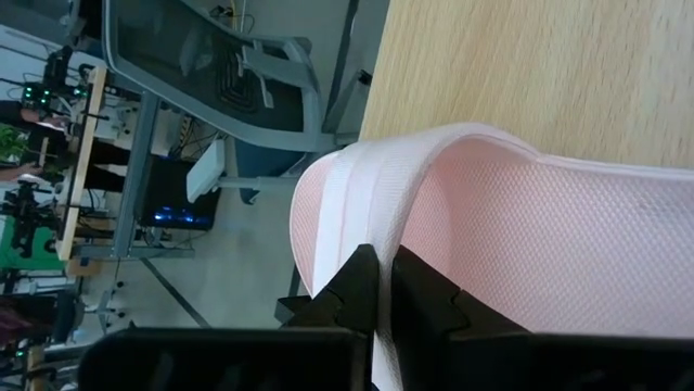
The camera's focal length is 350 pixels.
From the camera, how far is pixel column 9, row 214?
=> 237.7 cm
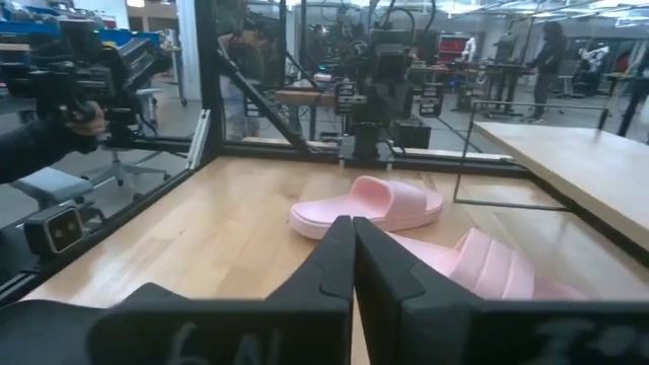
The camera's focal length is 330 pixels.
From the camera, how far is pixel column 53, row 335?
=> 25.5 cm
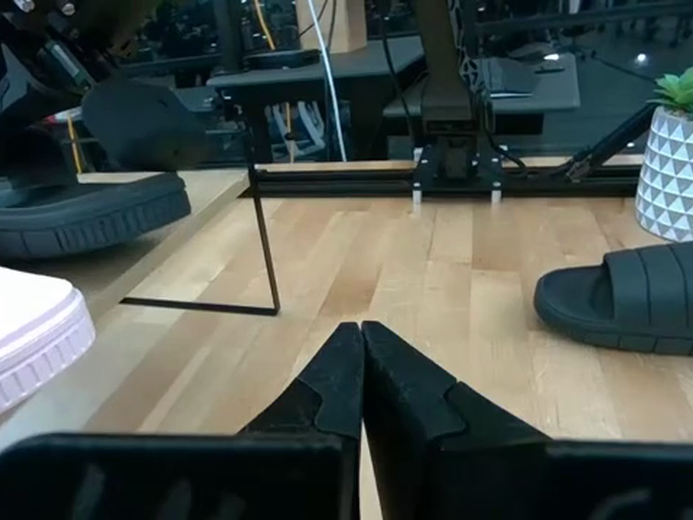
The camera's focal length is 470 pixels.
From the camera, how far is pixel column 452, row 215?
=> 65.3 cm
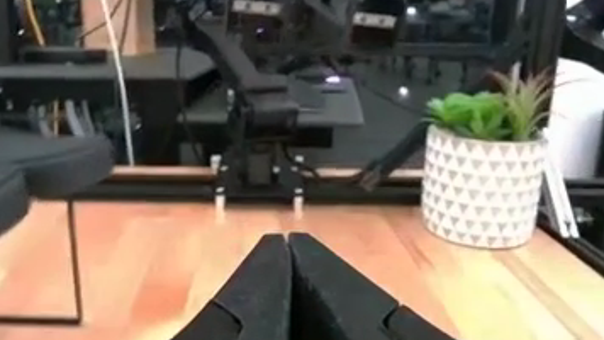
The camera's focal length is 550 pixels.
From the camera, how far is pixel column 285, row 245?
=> 9.8 cm
